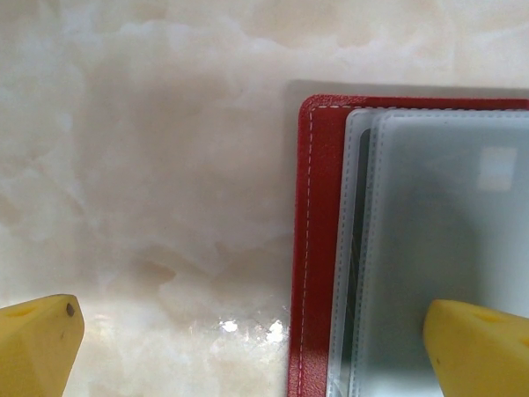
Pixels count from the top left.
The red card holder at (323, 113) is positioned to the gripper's right.
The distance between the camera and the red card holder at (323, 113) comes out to 3.8 in.
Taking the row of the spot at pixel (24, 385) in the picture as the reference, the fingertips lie above it.
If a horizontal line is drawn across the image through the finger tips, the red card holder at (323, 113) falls above it.
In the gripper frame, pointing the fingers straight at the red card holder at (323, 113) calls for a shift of 0.8 in to the right and 1.9 in up.
